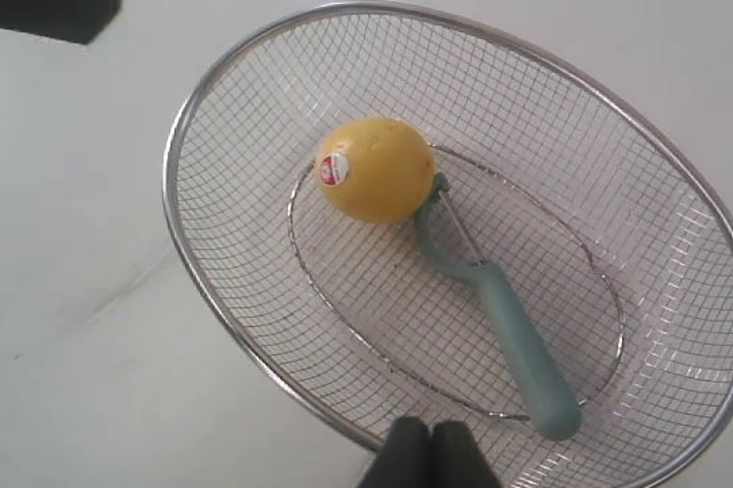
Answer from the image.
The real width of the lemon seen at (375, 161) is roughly 59 mm.
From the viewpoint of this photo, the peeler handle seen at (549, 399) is 325 mm away.
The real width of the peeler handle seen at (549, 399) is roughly 21 mm.
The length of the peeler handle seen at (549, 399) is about 103 mm.
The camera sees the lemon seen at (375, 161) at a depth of 321 mm.
